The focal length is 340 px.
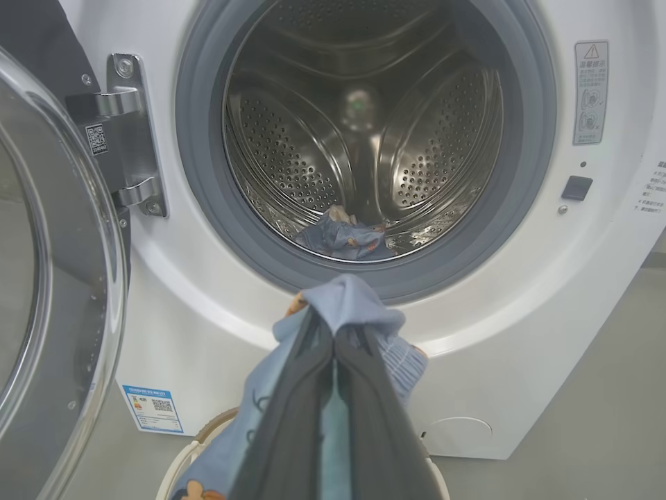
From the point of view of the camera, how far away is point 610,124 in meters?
0.270

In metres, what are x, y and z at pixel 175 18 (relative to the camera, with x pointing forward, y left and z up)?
(0.244, 0.117, 0.171)

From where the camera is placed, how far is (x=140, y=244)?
1.112ft

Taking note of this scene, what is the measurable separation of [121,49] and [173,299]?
234 millimetres

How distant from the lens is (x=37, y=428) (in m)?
0.198

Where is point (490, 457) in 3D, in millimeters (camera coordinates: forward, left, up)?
(503, -237, -312)

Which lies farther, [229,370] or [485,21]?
[229,370]

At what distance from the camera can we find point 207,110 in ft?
0.915

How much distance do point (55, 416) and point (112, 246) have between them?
11.4 cm

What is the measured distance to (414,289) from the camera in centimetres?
36.6

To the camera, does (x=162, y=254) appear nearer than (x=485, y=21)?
No

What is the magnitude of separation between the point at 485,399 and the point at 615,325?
646 mm

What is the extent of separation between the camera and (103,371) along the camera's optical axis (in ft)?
0.648

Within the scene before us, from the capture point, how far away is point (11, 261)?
0.215m

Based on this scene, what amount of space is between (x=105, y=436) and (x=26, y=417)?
15.04 inches

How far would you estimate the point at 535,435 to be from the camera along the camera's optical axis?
568mm

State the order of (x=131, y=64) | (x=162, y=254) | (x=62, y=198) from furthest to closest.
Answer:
(x=162, y=254), (x=131, y=64), (x=62, y=198)

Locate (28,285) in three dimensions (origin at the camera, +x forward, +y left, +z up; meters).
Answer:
(0.220, 0.198, -0.023)

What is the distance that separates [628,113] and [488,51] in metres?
0.126

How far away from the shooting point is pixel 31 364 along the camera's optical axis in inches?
8.26

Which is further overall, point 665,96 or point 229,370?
point 229,370

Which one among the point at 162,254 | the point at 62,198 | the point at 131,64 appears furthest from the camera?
the point at 162,254

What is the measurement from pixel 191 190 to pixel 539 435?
662 mm
